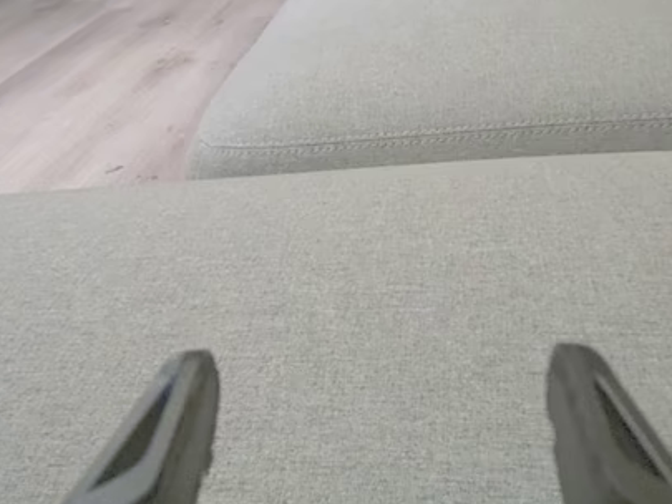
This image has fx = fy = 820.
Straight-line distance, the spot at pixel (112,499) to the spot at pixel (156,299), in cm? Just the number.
28.1
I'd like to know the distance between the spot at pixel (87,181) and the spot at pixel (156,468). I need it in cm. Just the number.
152.5
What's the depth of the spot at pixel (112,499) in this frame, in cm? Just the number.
8.1
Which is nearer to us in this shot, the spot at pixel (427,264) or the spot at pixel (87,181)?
spot at pixel (427,264)
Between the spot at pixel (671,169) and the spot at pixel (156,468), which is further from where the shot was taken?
spot at pixel (671,169)
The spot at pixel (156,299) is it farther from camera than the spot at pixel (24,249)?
no
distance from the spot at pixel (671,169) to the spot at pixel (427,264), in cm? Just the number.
16.5
